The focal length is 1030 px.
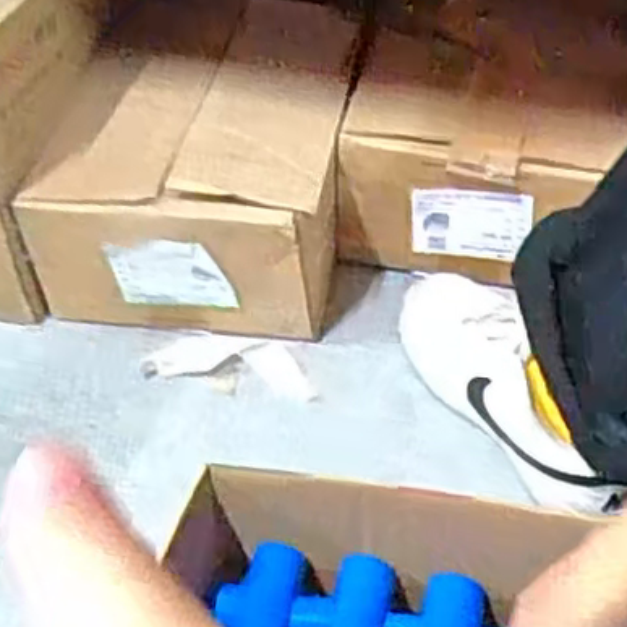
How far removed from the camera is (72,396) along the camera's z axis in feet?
2.52

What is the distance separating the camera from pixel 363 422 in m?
0.74

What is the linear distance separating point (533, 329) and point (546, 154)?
0.553ft

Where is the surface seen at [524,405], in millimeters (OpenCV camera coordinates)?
(133, 58, 650)

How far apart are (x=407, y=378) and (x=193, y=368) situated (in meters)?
0.16

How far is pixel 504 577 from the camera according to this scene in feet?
1.89

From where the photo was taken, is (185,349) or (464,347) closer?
(464,347)

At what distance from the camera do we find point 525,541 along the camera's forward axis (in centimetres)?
55.6

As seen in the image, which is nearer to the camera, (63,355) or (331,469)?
(331,469)

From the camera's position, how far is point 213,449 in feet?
2.42

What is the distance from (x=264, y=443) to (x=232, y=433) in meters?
0.03

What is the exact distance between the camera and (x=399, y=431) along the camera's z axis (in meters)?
0.73

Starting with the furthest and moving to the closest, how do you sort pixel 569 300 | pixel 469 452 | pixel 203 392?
pixel 203 392 > pixel 469 452 > pixel 569 300

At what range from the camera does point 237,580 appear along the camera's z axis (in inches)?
23.40

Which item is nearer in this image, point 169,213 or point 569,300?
point 569,300

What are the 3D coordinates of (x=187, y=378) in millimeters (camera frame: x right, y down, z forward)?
(-94, 48, 773)

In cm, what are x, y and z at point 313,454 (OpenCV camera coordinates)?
(0.0, 9.7, 72.2)

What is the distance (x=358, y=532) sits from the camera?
58.0 cm

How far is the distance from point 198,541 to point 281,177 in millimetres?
266

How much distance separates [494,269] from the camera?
0.81 metres

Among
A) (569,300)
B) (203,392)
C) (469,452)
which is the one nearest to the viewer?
(569,300)

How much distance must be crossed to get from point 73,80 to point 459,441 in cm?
40.1

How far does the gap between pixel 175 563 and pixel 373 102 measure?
0.38 meters
